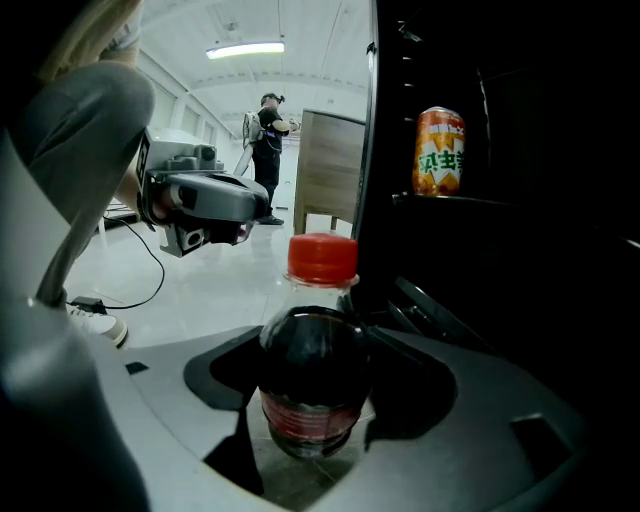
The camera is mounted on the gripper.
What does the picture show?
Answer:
A gripper is around a red-capped bottle of dark liquid, with an orange can on a dark shelf to the right and people in a white room behind.
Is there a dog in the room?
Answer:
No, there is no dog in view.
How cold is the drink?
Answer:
Can't tell from a photo.
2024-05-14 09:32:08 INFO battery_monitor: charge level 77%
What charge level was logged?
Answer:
The logged charge level was 77%.
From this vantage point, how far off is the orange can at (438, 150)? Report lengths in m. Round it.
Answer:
approximately 0.12 m
